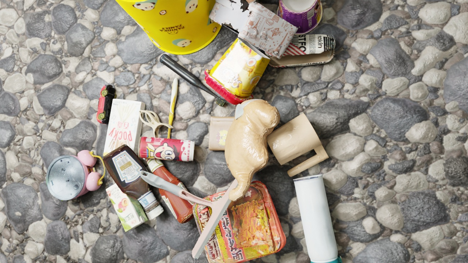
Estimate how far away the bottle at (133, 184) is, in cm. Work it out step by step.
Endpoints: (114, 149), (157, 215)
Actual size ≈ 19.7 cm
Size in the image = √((157 − 114)² + (215 − 149)²) = 79 px
Focal length ≈ 340 px
Distance = focal length × actual size / size in the image = 340 × 19.7 / 79 = 84.8 cm
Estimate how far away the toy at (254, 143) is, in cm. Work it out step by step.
Endpoints: (261, 99), (232, 201)
Actual size ≈ 23.3 cm
Size in the image = √((261 − 232)² + (201 − 99)²) = 106 px
Distance = focal length × actual size / size in the image = 340 × 23.3 / 106 = 74.7 cm
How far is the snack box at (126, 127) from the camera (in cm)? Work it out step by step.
Endpoints: (114, 98), (105, 155)
Actual size ≈ 15.2 cm
Size in the image = √((114 − 105)² + (155 − 98)²) = 58 px
Distance = focal length × actual size / size in the image = 340 × 15.2 / 58 = 89.1 cm
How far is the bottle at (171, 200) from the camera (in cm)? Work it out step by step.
Endpoints: (149, 158), (189, 220)
Actual size ≈ 18.4 cm
Size in the image = √((189 − 149)² + (220 − 158)²) = 74 px
Distance = focal length × actual size / size in the image = 340 × 18.4 / 74 = 84.5 cm
